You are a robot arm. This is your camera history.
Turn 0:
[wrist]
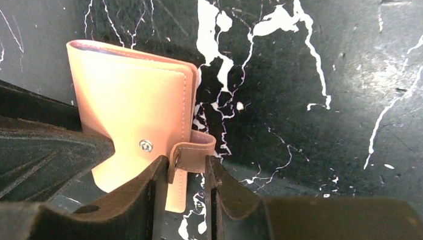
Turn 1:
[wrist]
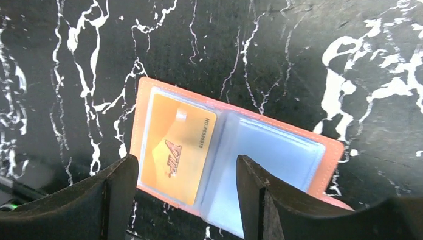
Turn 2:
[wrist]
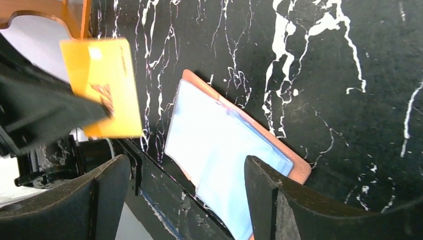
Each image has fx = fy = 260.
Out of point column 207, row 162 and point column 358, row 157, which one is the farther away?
Point column 207, row 162.
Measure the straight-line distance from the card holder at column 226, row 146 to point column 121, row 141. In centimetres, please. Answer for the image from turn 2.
28.0 cm.
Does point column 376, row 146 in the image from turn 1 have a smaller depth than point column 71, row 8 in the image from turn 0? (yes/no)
No.
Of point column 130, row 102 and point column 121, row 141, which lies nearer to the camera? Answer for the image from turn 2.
Point column 130, row 102.
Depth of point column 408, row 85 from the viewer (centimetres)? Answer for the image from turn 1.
16.0 cm.
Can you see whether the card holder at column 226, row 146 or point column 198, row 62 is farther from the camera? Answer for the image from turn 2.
Point column 198, row 62.
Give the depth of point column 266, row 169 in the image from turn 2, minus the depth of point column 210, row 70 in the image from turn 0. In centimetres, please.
-2.2 cm.
